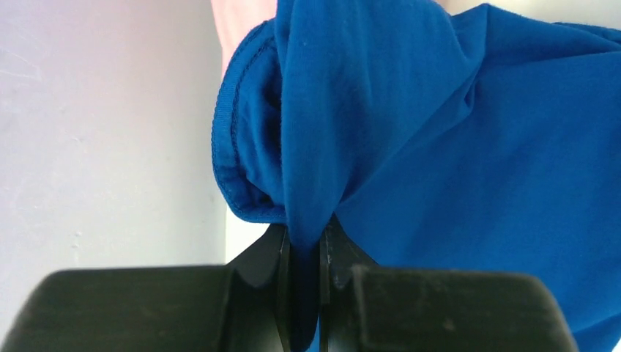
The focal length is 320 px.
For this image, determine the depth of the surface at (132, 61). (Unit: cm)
38.9 centimetres.

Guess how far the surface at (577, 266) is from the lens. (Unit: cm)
18.4 centimetres.

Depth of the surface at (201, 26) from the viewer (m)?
0.439 metres.

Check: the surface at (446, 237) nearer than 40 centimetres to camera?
Yes.

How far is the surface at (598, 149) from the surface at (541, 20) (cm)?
8.6 centimetres.

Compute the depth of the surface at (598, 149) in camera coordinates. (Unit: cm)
17.7 centimetres.

